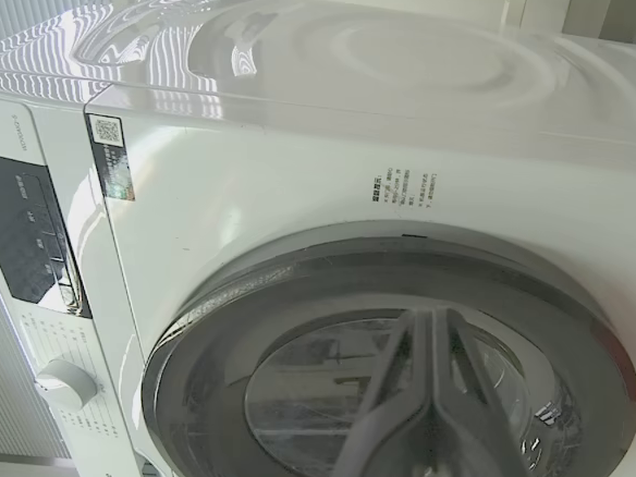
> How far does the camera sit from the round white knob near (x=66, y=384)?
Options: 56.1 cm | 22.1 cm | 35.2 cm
56.1 cm
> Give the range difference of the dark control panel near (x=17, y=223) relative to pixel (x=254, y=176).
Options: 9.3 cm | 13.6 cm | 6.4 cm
6.4 cm
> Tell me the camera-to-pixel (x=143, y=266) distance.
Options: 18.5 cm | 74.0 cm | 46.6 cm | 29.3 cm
46.6 cm
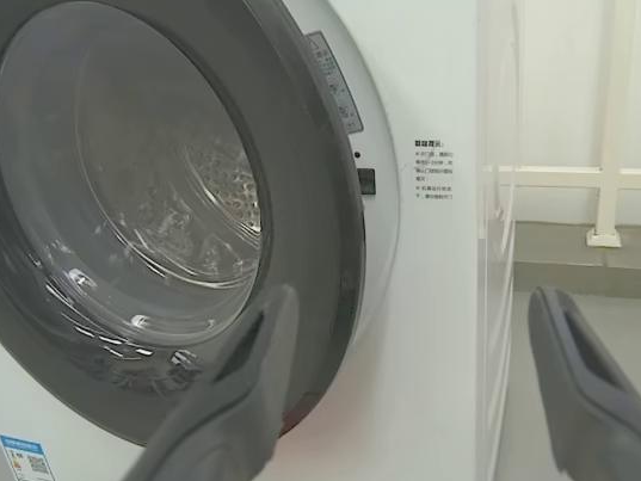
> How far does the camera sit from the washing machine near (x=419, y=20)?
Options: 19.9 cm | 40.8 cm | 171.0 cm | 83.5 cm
40.8 cm
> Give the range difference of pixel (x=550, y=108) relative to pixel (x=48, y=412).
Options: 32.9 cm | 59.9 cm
59.9 cm
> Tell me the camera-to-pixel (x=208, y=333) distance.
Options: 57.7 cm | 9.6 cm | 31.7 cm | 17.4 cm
57.7 cm
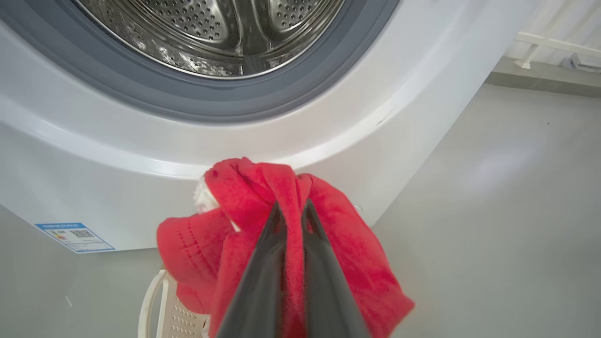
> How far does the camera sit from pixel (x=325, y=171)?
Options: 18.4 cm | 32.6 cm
32.6 cm
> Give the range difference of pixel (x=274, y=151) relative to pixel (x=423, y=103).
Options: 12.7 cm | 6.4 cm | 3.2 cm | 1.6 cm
6.4 cm
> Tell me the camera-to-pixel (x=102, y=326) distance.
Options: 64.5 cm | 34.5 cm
34.5 cm
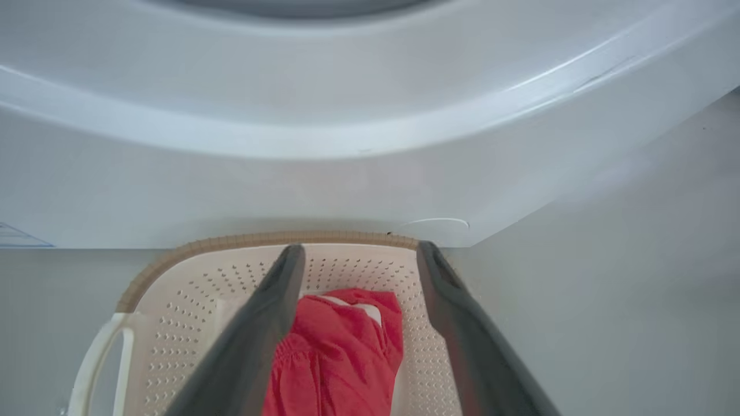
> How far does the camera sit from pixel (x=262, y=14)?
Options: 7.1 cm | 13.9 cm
13.9 cm
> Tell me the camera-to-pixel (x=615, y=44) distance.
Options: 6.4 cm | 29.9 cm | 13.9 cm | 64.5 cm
13.9 cm
